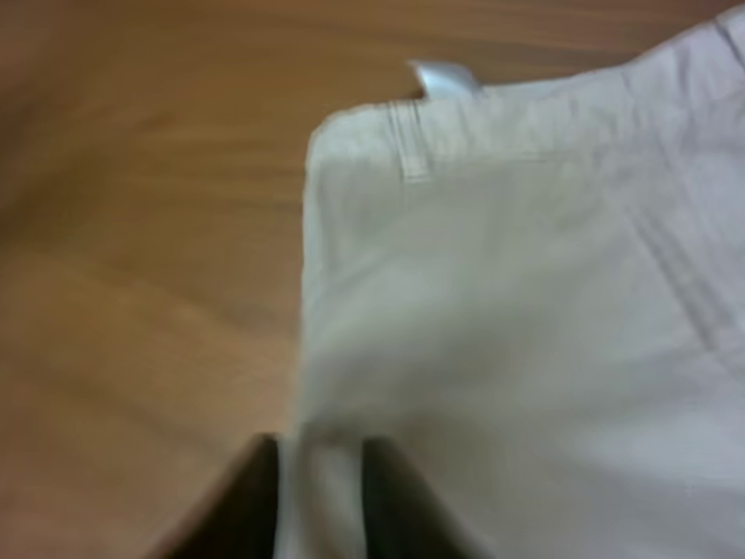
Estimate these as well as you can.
1. Left or right of the claw is the cloth at (x=562, y=278)?
a) left
b) right
b)
